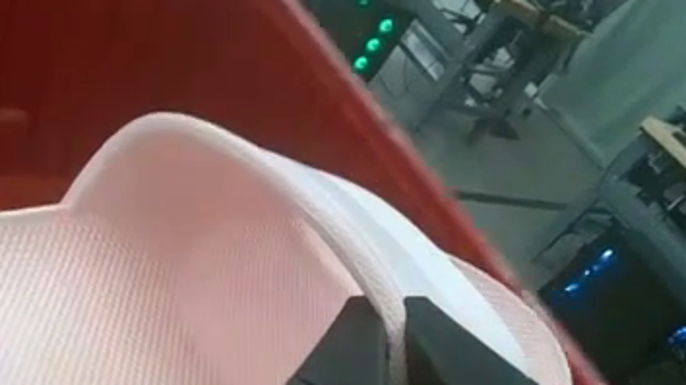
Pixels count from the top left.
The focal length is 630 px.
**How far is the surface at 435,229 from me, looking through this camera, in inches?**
Looks like 14.2 inches.

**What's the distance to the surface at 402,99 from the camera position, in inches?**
131.1 inches, roughly.

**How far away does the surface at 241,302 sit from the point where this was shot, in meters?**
0.143 meters from the camera.

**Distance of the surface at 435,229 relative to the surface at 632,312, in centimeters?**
My estimate is 243.4 centimeters.

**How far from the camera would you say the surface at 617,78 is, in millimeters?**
Maybe 4388 millimeters.

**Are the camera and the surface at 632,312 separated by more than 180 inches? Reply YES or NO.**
NO.

